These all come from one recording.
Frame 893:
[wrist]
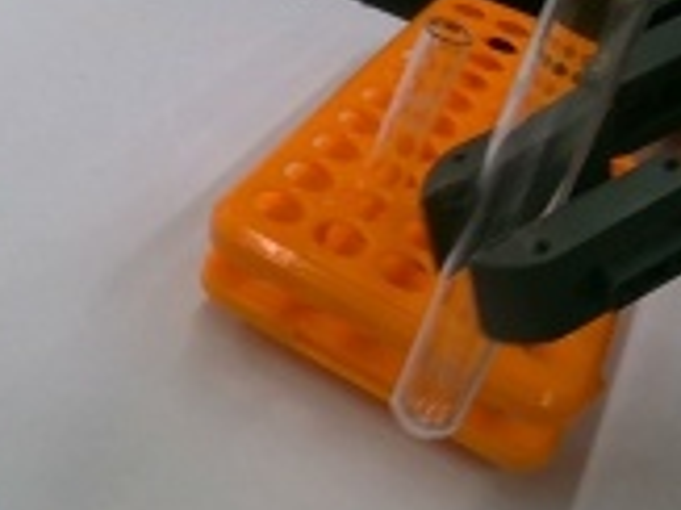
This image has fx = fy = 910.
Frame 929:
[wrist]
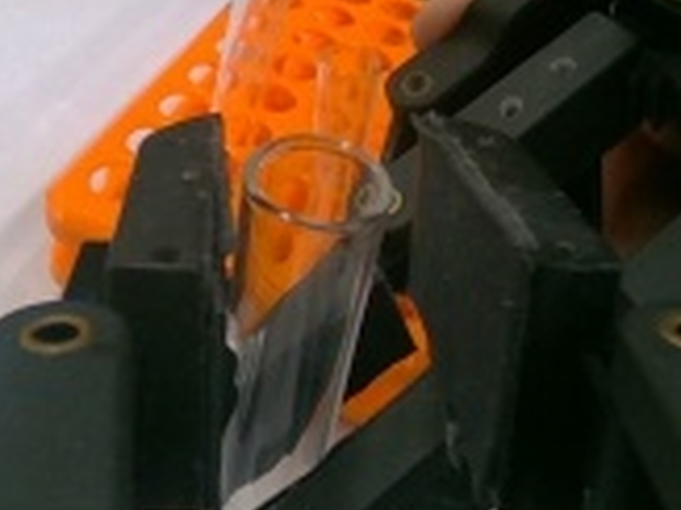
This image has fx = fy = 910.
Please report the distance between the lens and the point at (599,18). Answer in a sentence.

It's 14.1 cm away.

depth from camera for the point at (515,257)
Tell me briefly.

Approximately 8.1 cm.

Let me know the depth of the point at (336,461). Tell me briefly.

Close to 11.3 cm.

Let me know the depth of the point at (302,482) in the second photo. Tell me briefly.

About 11.3 cm from the camera.

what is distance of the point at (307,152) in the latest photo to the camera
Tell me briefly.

10.2 cm.

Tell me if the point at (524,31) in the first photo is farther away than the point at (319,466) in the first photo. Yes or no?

yes

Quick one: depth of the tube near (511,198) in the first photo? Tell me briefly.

15.7 cm, roughly.

